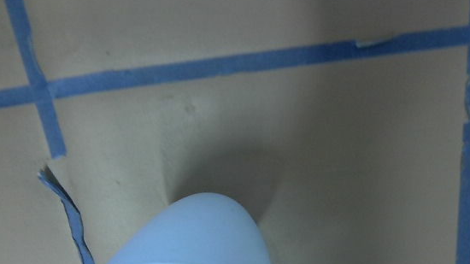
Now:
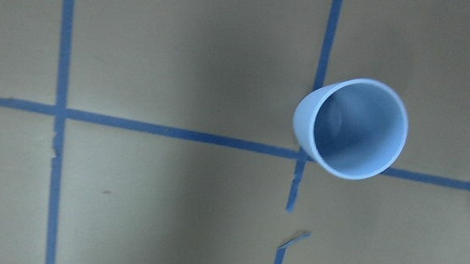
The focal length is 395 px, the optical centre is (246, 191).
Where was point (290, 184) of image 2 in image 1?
out of view
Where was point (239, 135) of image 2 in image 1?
out of view
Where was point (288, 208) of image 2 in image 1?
out of view
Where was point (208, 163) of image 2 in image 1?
out of view
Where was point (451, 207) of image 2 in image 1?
out of view
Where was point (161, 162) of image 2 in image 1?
out of view
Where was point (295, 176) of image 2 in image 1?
out of view
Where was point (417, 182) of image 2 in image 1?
out of view
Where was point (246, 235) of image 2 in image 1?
out of view
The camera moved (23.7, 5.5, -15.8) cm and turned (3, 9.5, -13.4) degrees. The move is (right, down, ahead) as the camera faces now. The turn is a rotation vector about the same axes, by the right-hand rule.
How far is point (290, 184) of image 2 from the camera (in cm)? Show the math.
In image 1: out of view, so can't triangulate
Depth ≈ 43.9 cm
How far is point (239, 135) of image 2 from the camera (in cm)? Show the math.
In image 1: out of view, so can't triangulate
Depth ≈ 42.0 cm
